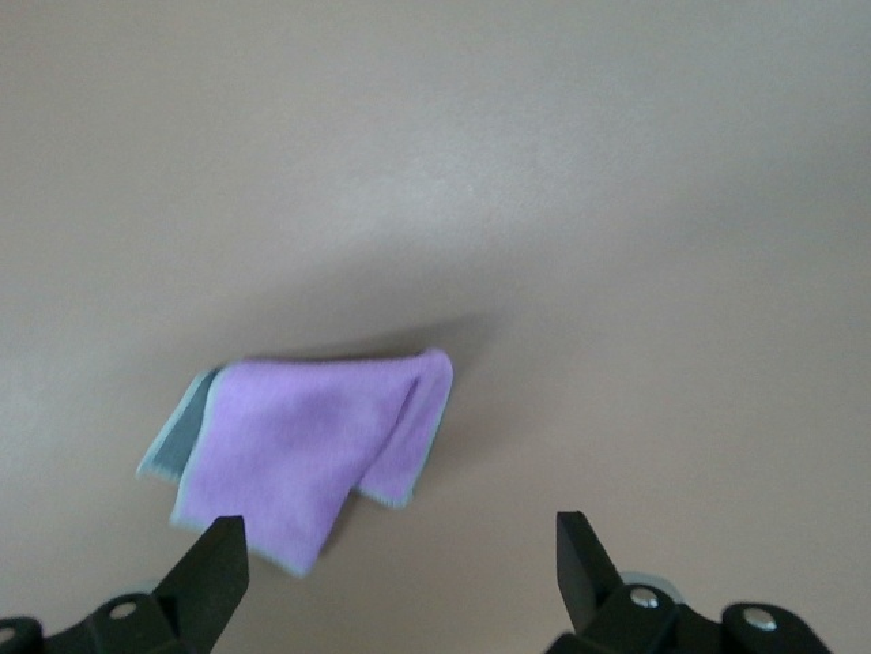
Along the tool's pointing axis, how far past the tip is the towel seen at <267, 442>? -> About 17.8 centimetres
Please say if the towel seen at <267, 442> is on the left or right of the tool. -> Left
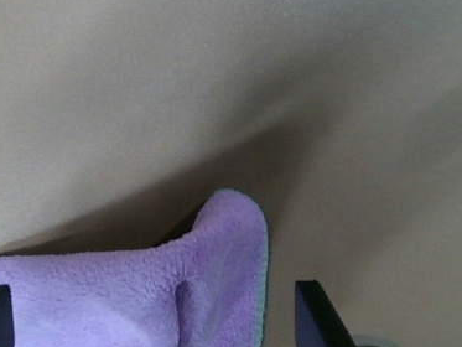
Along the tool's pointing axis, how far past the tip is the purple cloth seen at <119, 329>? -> About 4.1 centimetres
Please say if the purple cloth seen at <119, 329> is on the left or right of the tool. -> Left
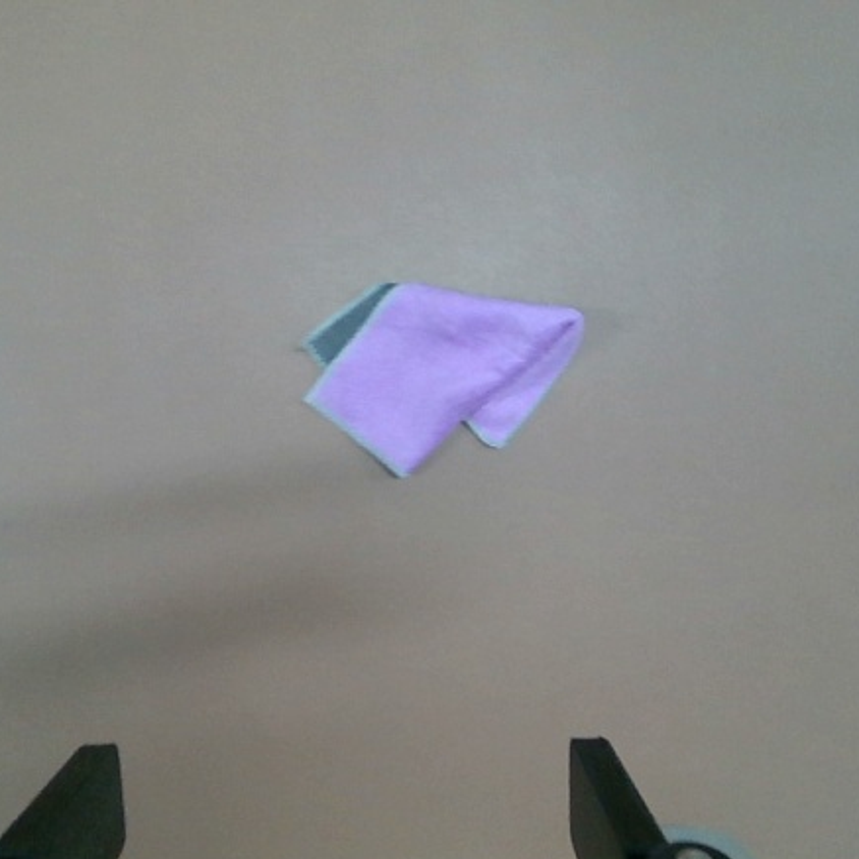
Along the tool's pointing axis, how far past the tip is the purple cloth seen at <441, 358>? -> About 43.1 centimetres
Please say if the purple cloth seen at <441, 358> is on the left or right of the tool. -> Right
